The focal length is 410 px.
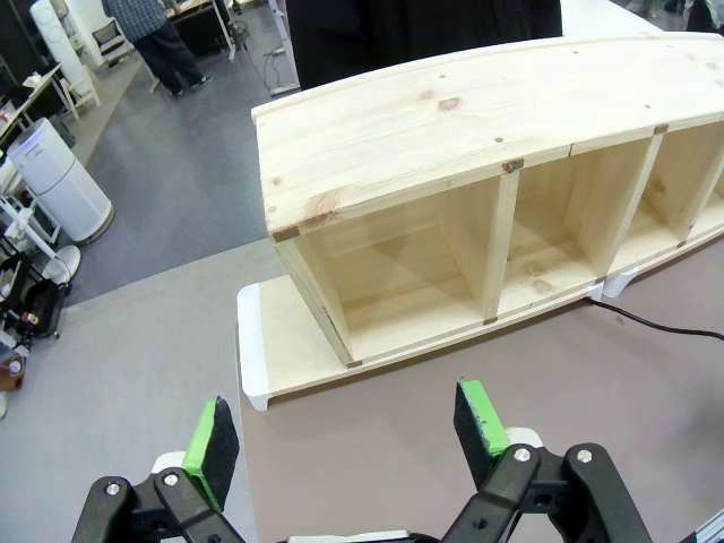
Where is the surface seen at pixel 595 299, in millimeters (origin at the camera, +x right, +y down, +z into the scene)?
(359, 33, 560)

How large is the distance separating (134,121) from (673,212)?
3.982 meters

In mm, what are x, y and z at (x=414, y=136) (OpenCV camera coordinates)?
(47, -124, 344)

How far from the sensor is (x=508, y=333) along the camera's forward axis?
57.9cm

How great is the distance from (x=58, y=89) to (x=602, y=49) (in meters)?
5.190

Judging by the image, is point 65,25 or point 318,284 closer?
point 318,284

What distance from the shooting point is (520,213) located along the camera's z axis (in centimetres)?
60.8

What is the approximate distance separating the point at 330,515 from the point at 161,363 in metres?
1.467

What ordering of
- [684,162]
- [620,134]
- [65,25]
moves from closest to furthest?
[620,134], [684,162], [65,25]

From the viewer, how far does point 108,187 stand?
263.2cm

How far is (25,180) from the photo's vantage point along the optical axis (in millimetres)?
1782

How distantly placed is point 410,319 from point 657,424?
400 mm

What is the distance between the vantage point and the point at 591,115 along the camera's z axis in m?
0.327

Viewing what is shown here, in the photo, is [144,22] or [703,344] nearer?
[703,344]

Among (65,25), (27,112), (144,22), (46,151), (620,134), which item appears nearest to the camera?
(620,134)

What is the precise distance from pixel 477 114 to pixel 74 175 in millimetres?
2524

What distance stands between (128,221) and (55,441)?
4.687ft

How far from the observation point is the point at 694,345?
1.614ft

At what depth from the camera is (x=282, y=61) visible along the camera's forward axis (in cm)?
323.4

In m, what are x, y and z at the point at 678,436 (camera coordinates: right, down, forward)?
(0.452, 0.226, 0.428)

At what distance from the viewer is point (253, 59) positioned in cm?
342.4

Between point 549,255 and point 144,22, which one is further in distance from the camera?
point 144,22

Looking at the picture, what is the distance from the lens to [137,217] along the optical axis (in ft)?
7.601
